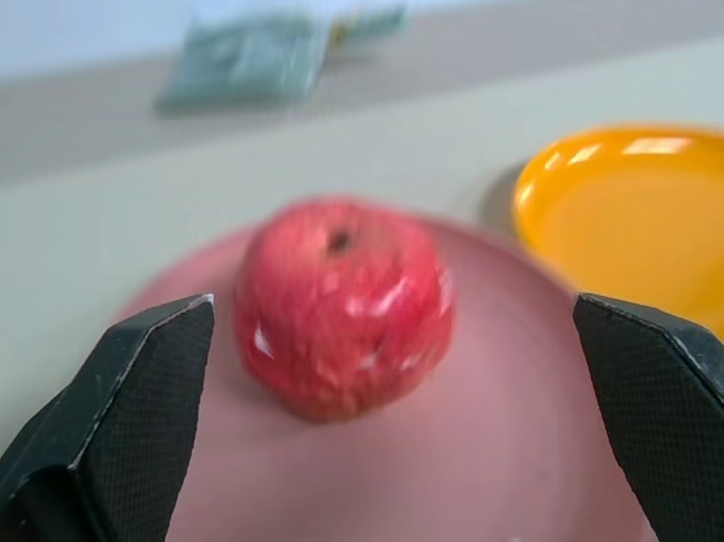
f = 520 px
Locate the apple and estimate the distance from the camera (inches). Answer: (345, 305), 6.5 inches
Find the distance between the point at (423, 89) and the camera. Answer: 16.3 inches
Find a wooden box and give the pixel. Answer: No wooden box in view, so I can't say.
